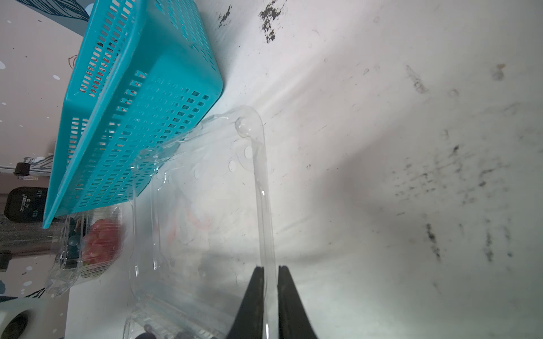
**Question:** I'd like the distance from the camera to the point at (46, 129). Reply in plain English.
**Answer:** Looking through the camera, the point at (46, 129) is about 52.9 centimeters away.

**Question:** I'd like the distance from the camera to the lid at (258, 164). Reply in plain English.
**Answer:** Looking through the camera, the lid at (258, 164) is about 18.2 centimeters away.

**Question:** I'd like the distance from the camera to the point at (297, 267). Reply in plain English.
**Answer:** Looking through the camera, the point at (297, 267) is about 14.4 centimeters away.

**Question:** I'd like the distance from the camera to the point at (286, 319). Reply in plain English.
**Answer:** Looking through the camera, the point at (286, 319) is about 6.3 centimeters away.

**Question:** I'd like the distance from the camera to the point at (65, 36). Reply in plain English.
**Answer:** Looking through the camera, the point at (65, 36) is about 38.1 centimeters away.

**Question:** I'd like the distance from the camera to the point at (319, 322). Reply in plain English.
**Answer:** Looking through the camera, the point at (319, 322) is about 12.9 centimeters away.

